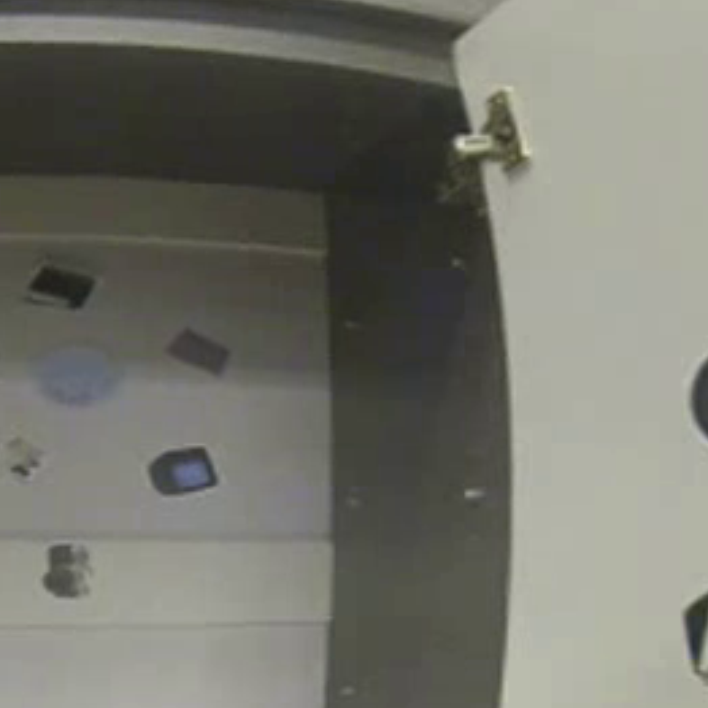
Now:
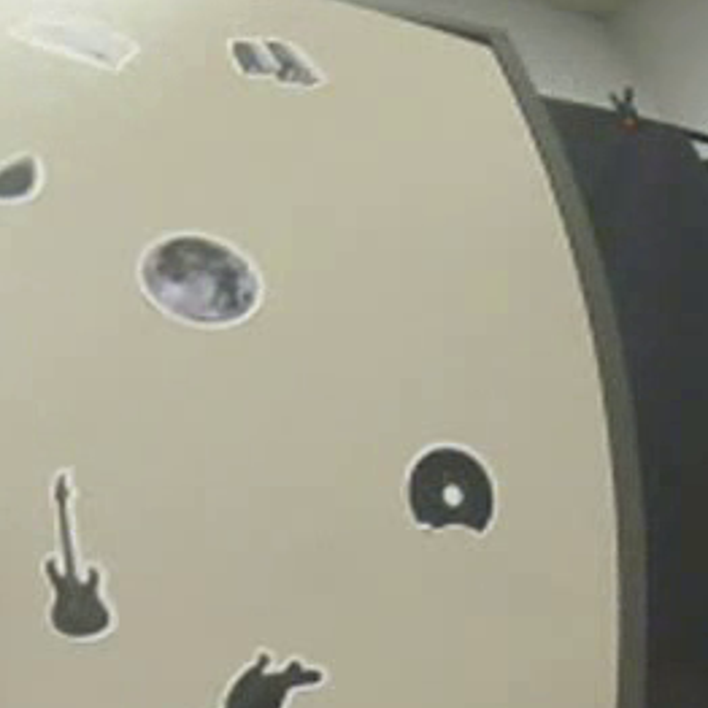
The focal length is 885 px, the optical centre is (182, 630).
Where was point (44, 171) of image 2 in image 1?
moved
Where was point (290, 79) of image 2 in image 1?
moved
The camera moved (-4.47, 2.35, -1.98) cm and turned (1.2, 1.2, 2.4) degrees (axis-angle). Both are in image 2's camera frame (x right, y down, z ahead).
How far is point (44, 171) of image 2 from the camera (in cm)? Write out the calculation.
In image 1: it moved, so can't triangulate
Estimated depth ≈ 25.7 cm
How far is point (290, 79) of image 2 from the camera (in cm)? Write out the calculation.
In image 1: it moved, so can't triangulate
Estimated depth ≈ 29.2 cm
